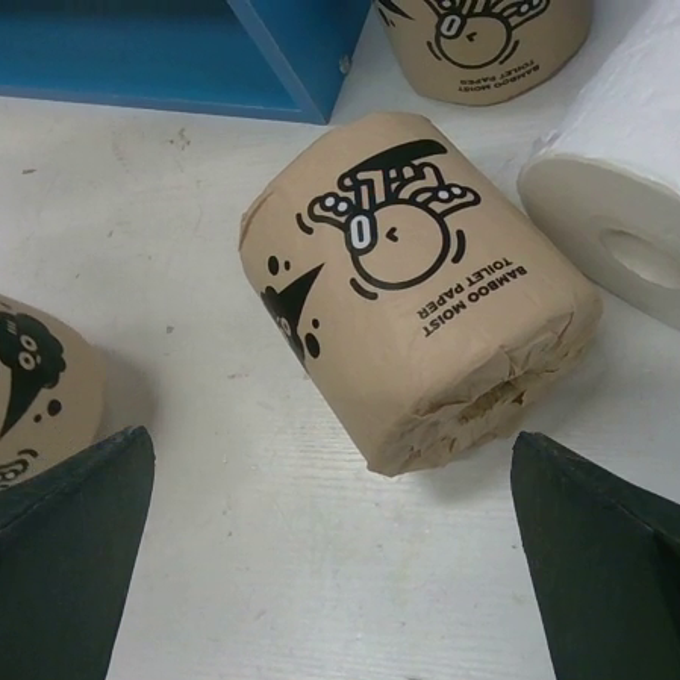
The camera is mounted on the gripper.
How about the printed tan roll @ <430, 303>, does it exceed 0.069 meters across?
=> yep
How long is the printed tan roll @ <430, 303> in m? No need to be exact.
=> approximately 0.14 meters
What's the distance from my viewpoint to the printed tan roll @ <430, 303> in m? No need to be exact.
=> approximately 0.22 meters
